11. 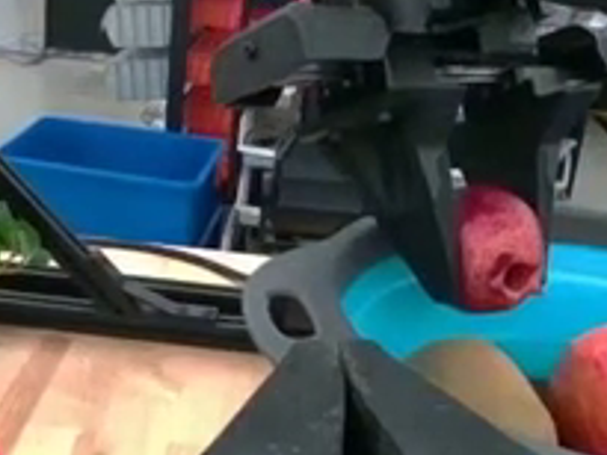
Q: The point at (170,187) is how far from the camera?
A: About 87.4 inches.
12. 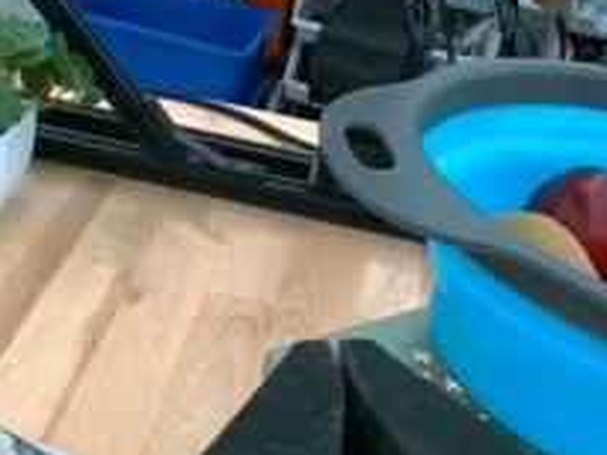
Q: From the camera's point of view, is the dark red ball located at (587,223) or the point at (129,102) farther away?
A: The point at (129,102).
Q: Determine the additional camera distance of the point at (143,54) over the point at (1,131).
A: About 62.6 inches.
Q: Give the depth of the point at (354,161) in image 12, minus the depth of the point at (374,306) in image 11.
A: -3.4 inches.
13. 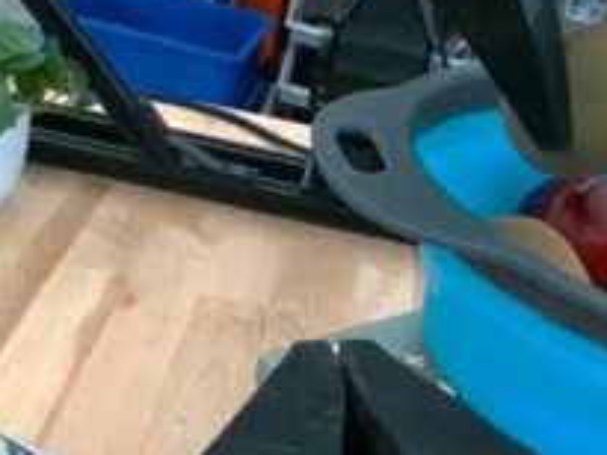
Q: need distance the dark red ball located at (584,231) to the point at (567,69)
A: About 3.2 inches.
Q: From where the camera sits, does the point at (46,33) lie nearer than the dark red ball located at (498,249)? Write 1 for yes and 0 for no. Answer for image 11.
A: 0
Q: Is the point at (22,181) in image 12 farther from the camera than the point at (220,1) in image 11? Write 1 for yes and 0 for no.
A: 0
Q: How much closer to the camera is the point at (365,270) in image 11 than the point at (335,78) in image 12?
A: 12.7 inches.
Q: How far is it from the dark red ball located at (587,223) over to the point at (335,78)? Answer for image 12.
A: About 13.9 inches.
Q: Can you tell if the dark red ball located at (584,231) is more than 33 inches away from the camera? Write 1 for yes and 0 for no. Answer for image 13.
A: 0
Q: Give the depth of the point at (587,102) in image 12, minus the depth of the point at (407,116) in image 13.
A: 3.0 inches.
